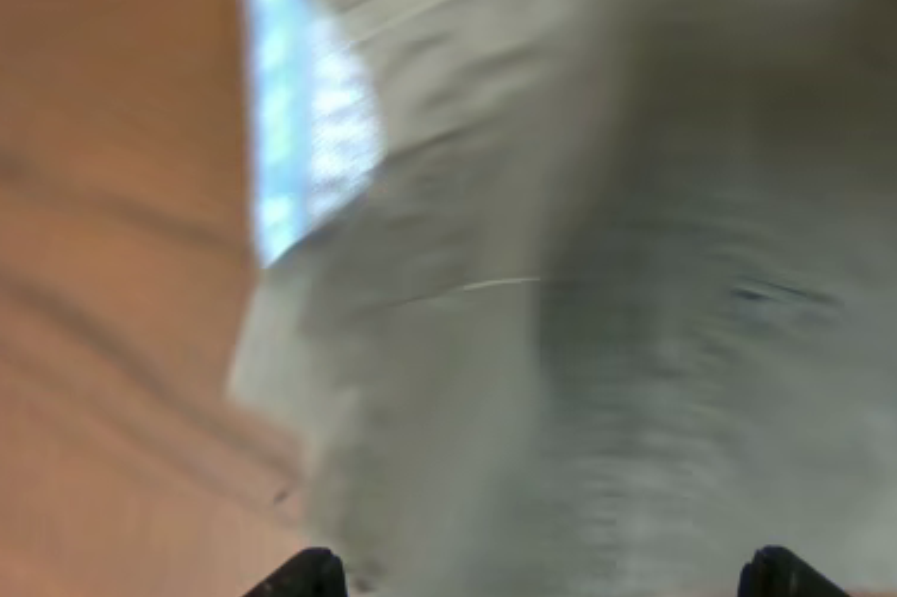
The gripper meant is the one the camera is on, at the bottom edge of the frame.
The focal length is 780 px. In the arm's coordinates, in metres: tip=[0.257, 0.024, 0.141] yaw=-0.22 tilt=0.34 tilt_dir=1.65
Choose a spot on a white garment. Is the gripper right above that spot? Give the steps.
White garment: at (807, 267)
Going straight down, the gripper lands at: (594, 363)
Gap right in the picture ≈ 0.061 m
Gap up in the picture ≈ 0.033 m
Picture right, in the arm's axes = (cos(yaw), sin(yaw)) = (cos(-0.22), sin(-0.22)) = (0.976, -0.218)
Picture up, in the arm's axes = (-sin(yaw), cos(yaw)) = (0.218, 0.976)
Move = gap right × picture right + gap up × picture up = 0.061 × (0.976, -0.218) + 0.033 × (0.218, 0.976) = (0.067, 0.019) m
Target = tip + move = (0.257, 0.024) + (0.067, 0.019) = (0.324, 0.043) m
Distance to move = √(0.067² + 0.019²) = 0.070 m
Lined up (within 0.02 m)? 0.070 ≥ 0.02, so no
